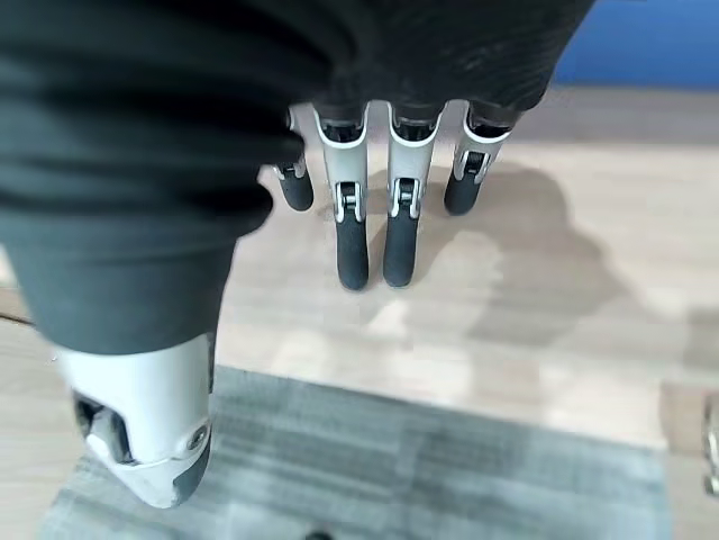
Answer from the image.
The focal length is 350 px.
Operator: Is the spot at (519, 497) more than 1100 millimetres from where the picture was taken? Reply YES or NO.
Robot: NO
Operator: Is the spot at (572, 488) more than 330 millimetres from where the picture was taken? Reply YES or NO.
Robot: YES
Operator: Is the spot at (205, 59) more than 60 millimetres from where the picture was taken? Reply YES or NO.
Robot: YES
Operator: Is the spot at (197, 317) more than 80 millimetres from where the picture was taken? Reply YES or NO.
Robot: YES
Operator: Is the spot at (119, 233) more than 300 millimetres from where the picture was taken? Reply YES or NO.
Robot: NO
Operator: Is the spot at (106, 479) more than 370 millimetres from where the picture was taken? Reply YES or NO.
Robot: YES
